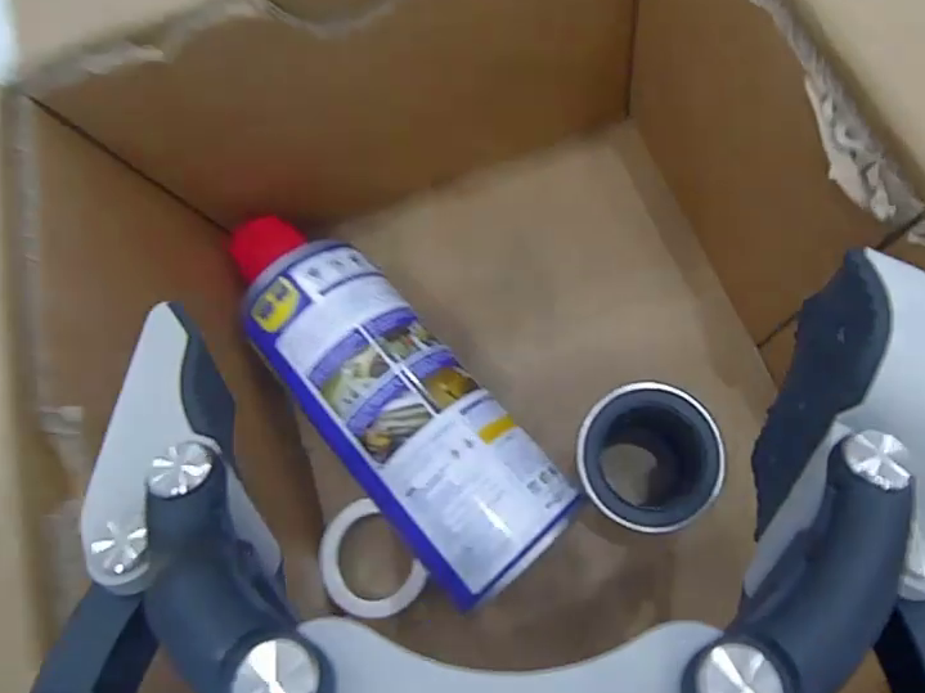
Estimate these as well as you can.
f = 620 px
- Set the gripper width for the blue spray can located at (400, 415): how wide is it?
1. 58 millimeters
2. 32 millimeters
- 1
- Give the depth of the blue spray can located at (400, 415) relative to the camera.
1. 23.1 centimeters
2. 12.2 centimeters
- 1
